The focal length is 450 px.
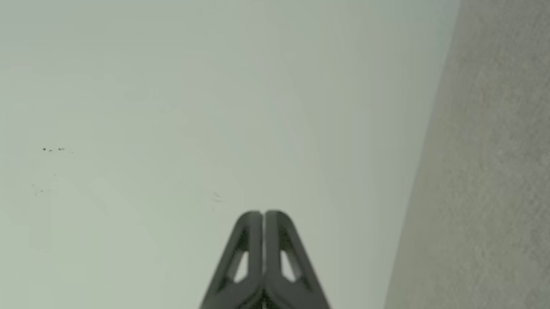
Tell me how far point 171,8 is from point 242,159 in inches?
9.33

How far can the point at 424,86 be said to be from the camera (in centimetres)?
63.1

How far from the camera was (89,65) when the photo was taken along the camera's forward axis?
61.6 cm

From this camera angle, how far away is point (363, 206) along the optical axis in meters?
0.737

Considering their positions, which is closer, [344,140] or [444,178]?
[444,178]

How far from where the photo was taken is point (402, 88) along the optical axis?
0.634m

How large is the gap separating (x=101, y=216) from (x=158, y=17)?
0.353 meters

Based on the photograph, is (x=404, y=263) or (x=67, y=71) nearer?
(x=404, y=263)

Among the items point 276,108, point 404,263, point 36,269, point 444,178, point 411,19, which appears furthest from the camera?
point 36,269

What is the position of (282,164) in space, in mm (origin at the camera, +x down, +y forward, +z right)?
(16, 696, 11)

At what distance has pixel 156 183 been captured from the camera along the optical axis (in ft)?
2.337

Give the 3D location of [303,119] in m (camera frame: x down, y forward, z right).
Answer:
(-0.051, 0.657, 0.041)

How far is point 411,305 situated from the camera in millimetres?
420

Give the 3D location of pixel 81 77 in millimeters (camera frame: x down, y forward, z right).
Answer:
(-109, 625, -273)

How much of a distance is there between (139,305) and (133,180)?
11.87 inches

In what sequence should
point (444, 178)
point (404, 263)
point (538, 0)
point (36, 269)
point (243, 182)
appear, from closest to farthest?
point (538, 0) < point (444, 178) < point (404, 263) < point (243, 182) < point (36, 269)

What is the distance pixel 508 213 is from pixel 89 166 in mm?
613

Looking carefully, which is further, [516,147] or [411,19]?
[411,19]

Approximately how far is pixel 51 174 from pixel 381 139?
522 mm

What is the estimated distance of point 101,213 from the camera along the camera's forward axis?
0.738m

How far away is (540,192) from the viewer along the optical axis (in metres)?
0.229

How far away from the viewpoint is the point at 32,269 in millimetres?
799

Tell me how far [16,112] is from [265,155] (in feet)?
1.227
